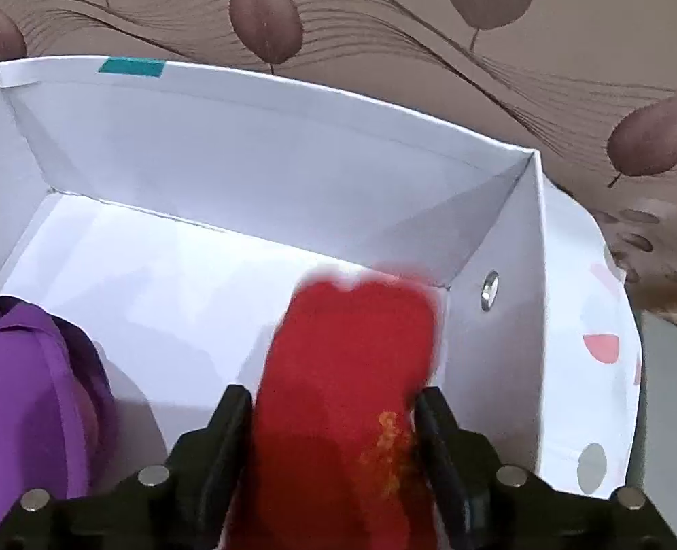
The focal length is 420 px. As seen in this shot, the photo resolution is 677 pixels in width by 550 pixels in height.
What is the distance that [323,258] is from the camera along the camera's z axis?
243mm

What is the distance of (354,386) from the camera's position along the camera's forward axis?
4.12 inches

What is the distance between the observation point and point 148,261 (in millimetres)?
231

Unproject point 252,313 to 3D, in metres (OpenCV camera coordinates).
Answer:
(-0.047, 0.021, 0.223)

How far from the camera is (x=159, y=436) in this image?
18.3 cm

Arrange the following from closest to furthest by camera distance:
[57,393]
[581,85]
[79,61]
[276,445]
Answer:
1. [276,445]
2. [57,393]
3. [79,61]
4. [581,85]

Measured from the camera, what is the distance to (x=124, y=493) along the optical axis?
6.6 cm

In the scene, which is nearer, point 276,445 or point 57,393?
point 276,445

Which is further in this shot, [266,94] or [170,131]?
[170,131]

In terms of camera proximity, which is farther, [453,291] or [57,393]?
[453,291]

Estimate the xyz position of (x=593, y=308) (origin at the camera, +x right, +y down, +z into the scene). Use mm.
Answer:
(176, 23, 249)

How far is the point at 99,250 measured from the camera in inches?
9.07

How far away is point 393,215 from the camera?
200mm

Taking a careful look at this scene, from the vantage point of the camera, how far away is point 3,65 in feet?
0.516

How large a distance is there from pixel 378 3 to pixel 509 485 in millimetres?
271

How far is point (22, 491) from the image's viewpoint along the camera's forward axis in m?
0.099

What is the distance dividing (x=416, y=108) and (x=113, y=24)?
27.3cm

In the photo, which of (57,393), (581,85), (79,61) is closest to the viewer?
(57,393)

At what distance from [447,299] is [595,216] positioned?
0.204 m

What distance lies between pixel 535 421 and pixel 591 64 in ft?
0.757

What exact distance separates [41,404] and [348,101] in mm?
162

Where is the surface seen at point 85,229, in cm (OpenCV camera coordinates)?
(-16.5, -3.1, 23.7)

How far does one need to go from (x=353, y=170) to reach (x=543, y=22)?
16.1 cm
